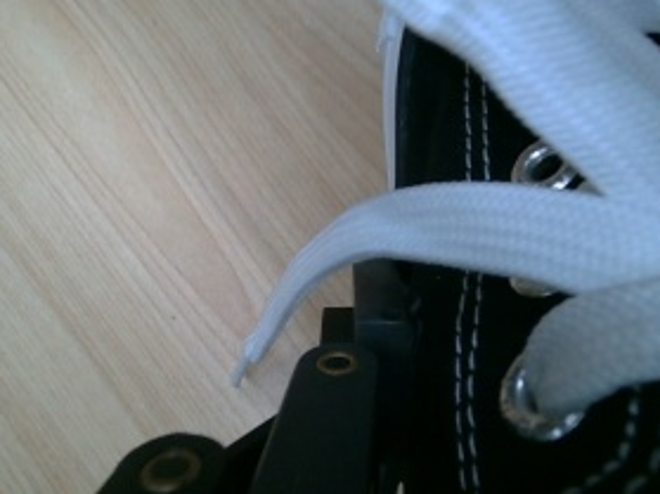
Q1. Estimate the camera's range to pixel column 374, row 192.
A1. 13.5 centimetres

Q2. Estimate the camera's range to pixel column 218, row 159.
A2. 14.0 centimetres

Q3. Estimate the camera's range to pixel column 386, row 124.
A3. 13.2 centimetres

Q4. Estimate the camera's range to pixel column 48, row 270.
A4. 14.3 centimetres

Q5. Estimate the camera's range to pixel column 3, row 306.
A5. 14.4 centimetres

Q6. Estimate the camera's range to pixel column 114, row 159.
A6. 14.4 centimetres

